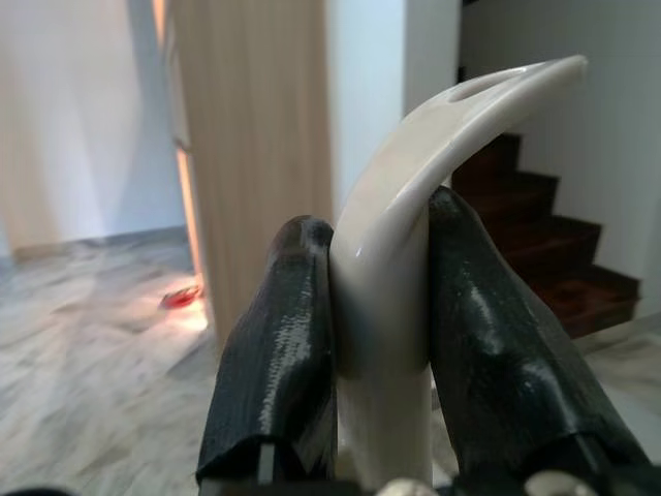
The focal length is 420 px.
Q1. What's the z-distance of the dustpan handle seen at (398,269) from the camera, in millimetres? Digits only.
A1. 70

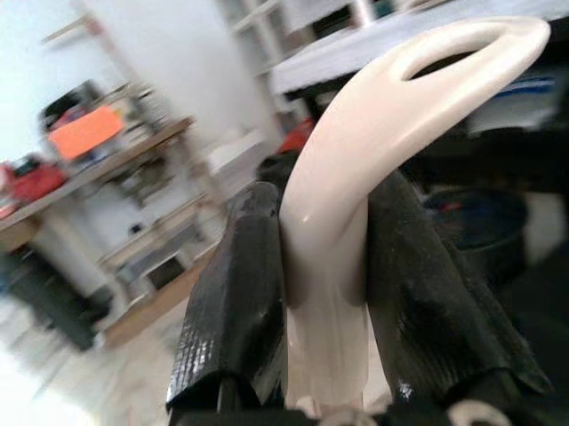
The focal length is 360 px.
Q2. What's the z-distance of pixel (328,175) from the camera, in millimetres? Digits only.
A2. 64

